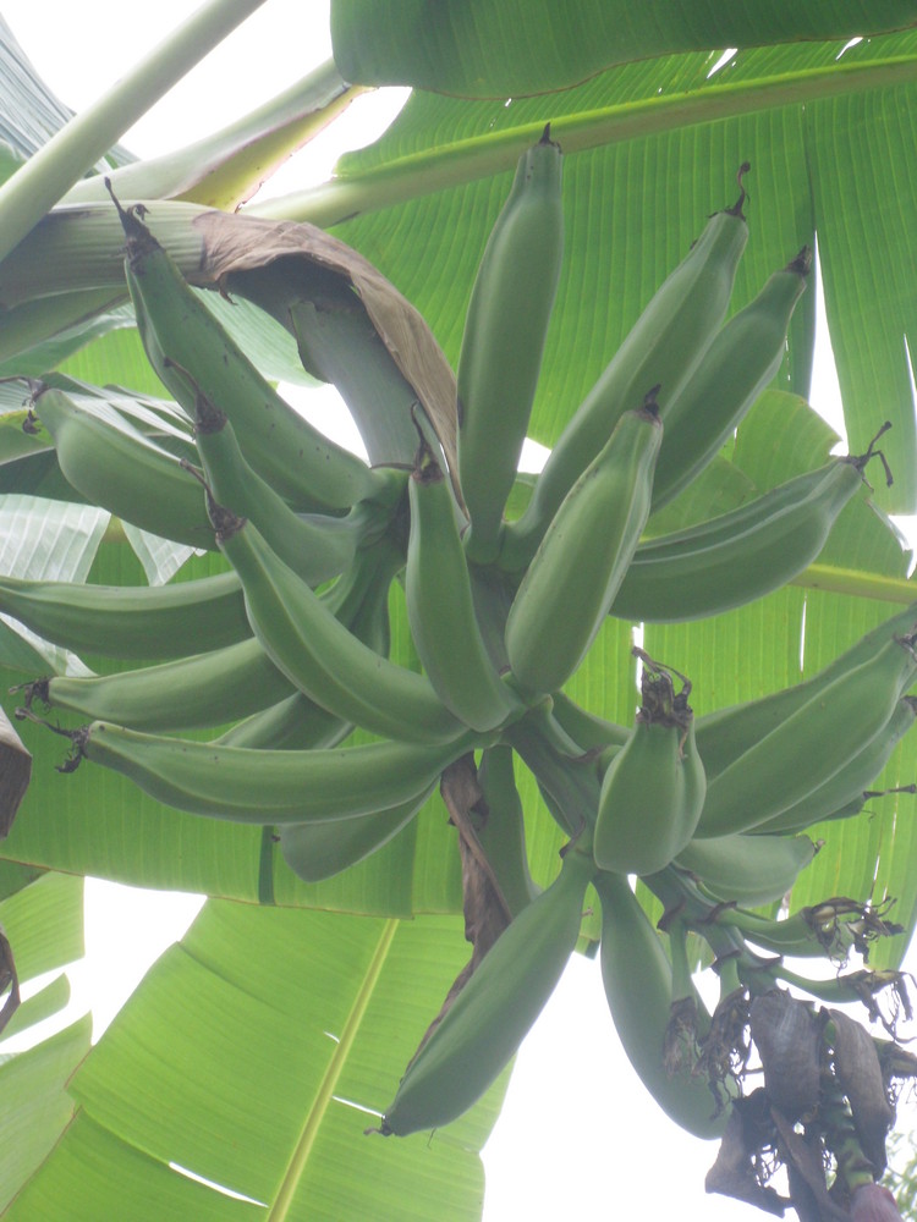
Query: check: width of the green banana located at (509, 341) < 0.02 m?
Result: No
Query: Find the distance between the green banana located at (509, 341) and the camera. A rough figure will do.
Result: 0.77 m
